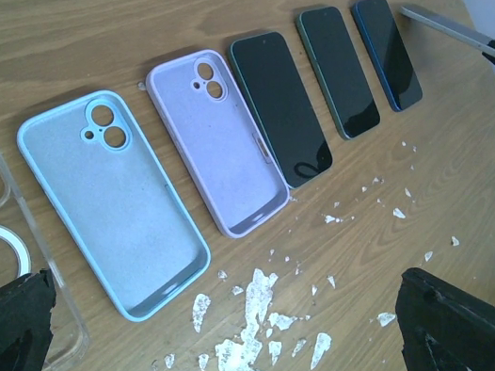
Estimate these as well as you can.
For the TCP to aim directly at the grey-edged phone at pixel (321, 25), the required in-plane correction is 109 mm to the right and 32 mm up.
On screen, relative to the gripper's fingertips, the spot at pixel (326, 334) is lower.
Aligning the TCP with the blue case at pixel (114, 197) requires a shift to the left.
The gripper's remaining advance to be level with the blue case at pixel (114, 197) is 149 mm.
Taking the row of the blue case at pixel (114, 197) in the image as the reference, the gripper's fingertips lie below it.
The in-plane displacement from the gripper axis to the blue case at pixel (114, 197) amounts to 75 mm to the left and 61 mm down.
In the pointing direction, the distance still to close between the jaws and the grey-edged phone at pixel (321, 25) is 356 mm.
